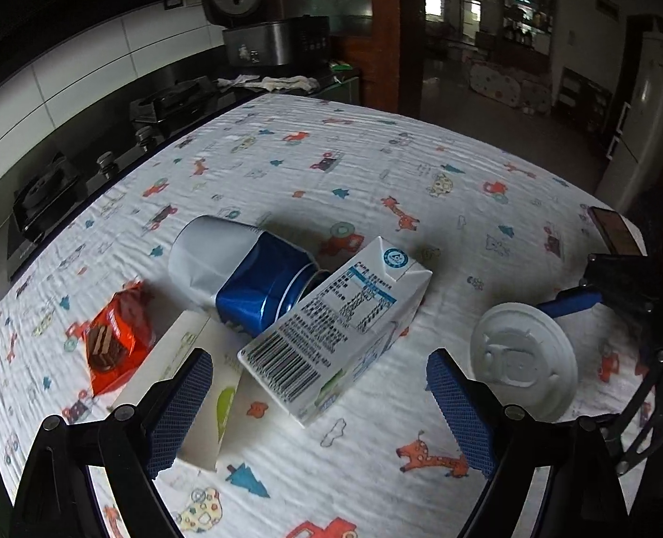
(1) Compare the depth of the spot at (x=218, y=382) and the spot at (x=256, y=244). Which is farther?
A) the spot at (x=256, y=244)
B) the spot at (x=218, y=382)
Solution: A
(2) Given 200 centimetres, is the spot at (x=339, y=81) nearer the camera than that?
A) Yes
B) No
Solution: A
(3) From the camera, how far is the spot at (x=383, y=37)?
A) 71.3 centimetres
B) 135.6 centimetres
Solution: A
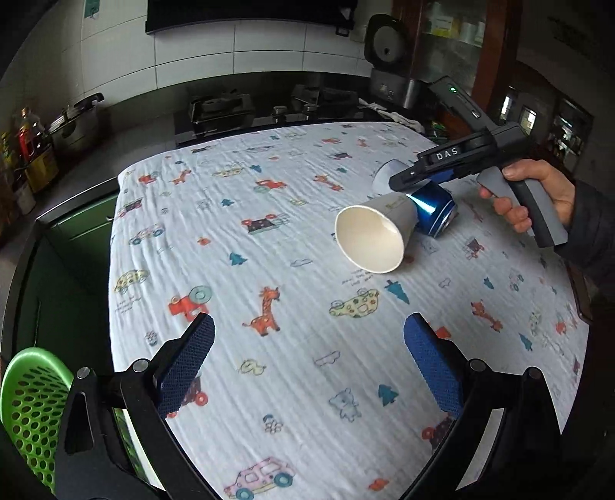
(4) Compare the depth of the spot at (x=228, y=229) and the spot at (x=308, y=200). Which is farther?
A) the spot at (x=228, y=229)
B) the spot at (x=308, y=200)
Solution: B
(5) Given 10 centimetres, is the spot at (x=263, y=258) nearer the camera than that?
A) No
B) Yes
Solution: A
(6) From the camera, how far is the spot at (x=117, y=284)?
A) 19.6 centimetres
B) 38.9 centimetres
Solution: A
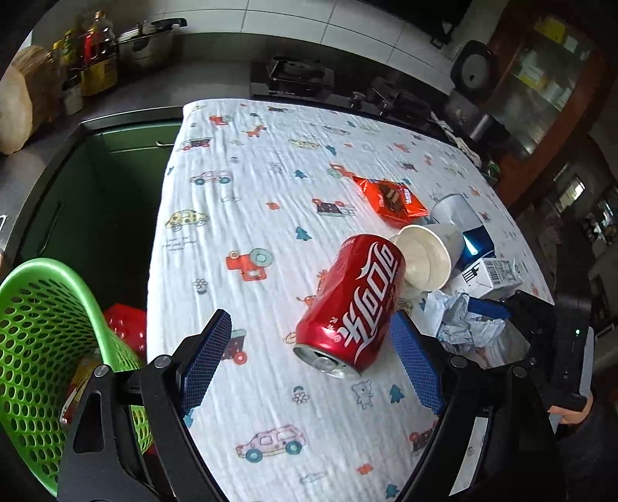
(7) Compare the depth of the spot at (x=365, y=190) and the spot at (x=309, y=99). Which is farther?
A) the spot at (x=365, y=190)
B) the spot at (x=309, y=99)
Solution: B
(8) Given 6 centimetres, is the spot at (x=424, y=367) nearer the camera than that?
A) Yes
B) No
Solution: B
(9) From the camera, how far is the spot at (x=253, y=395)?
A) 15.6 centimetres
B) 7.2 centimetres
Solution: A
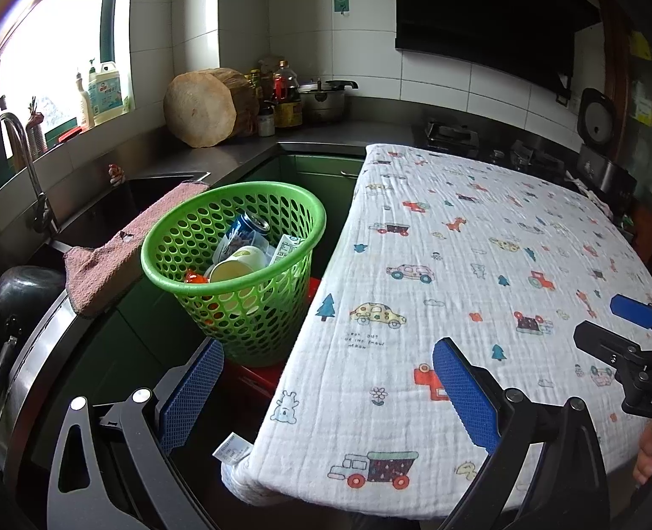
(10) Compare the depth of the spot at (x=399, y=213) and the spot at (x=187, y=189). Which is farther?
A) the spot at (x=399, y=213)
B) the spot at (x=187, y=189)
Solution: B
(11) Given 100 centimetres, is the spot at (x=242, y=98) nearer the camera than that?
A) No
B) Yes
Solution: B
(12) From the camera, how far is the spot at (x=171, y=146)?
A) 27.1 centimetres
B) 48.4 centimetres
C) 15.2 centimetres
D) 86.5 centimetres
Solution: D
